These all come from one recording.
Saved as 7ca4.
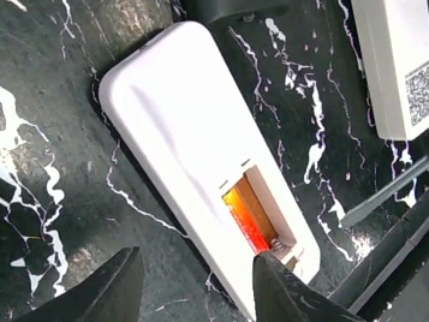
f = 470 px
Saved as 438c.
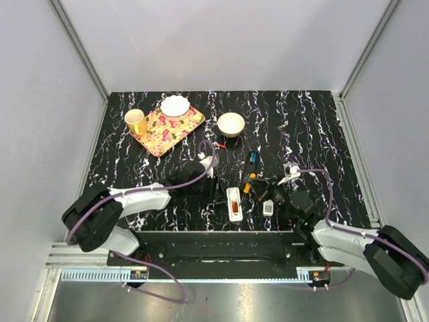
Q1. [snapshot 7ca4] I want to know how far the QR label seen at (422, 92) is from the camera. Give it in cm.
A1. 25.3cm.

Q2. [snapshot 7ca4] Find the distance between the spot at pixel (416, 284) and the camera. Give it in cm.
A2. 30.8cm.

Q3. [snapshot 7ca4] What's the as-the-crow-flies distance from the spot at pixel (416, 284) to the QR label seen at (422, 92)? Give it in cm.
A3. 13.3cm.

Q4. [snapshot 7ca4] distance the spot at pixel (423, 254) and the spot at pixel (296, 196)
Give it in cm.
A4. 13.8cm.

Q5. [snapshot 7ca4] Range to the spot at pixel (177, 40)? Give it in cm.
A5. 16.9cm.

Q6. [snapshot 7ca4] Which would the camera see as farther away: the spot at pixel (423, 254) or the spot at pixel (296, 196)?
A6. The spot at pixel (423, 254).

